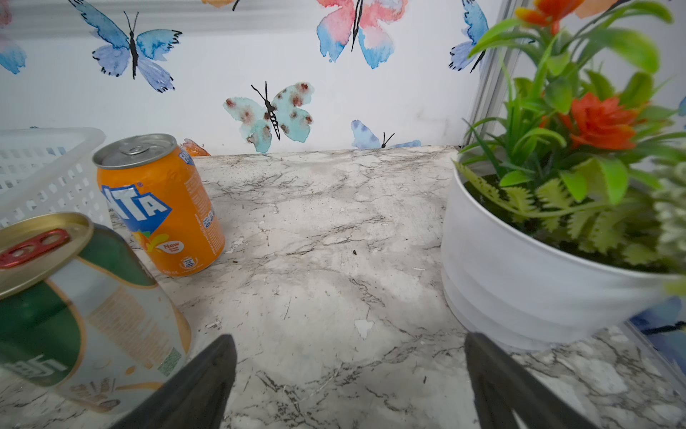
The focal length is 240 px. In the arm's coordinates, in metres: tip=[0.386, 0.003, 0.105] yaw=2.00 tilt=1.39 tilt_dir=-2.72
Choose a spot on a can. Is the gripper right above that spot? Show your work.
Can: at (96, 333)
Spot straight below the gripper: (345, 427)
Offset right in the picture: about -0.124 m
Offset up in the picture: about 0.016 m
Picture right, in the arm's axes = (cos(yaw), sin(yaw)) = (cos(2.00), sin(2.00)) = (-0.416, 0.909)
Picture up, in the arm's axes = (-sin(yaw), cos(yaw)) = (-0.909, -0.416)
Move = offset right * picture right + offset up * picture up = -0.124 * (-0.416, 0.909) + 0.016 * (-0.909, -0.416) = (0.037, -0.119) m
Goal = tip + move = (0.386, 0.003) + (0.037, -0.119) = (0.423, -0.116) m
Distance to move = sqrt(0.037^2 + (-0.119)^2) = 0.125 m
Lined up (within 0.02 m)? 0.125 >= 0.02, so no
